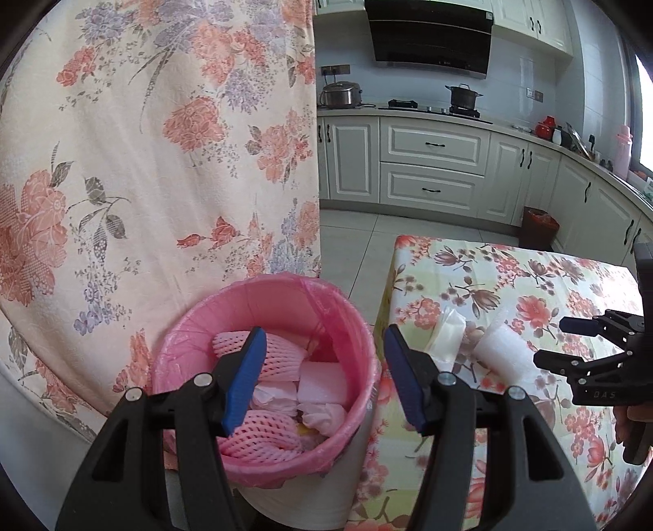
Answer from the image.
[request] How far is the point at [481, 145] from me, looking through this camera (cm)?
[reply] 123.6 centimeters.
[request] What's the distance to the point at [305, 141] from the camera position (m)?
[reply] 0.523 meters.
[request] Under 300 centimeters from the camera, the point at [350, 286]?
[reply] Yes.
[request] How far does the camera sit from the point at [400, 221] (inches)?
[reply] 69.3 inches.
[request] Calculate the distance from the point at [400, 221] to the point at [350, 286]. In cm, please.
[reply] 76.1 centimeters.
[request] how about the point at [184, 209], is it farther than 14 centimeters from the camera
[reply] Yes.
